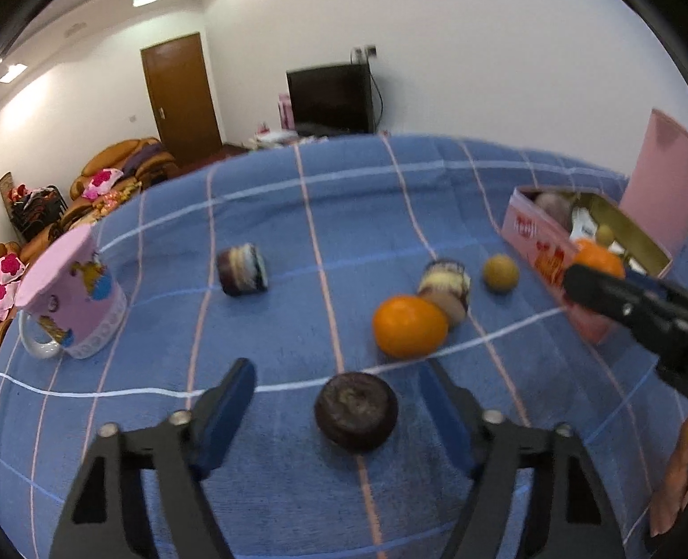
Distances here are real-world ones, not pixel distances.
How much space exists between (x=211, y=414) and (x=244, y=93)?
3408 mm

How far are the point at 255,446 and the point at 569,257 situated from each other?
0.788 ft

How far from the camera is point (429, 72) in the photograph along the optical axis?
39.68 inches

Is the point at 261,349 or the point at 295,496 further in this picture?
the point at 261,349

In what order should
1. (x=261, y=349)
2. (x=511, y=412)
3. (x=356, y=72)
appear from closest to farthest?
(x=511, y=412), (x=261, y=349), (x=356, y=72)

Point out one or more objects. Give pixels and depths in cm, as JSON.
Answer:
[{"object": "dark round fruit", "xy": [356, 410], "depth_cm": 10.6}]

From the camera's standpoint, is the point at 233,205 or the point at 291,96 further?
the point at 291,96

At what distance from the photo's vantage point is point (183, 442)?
0.184 feet

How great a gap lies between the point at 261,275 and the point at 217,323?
0.04 m

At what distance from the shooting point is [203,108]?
119.81 inches

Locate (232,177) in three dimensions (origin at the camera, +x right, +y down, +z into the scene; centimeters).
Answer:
(-10.7, -10.0, 23.6)

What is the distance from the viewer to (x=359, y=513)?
0.09 meters

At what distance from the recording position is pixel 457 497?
3.41 inches

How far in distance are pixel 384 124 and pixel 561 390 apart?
1.62 metres

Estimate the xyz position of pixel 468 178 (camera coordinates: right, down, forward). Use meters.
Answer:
(0.129, -0.106, 0.249)

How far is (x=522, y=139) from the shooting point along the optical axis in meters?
0.86

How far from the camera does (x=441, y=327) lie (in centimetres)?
13.8

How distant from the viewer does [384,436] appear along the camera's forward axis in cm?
10.3
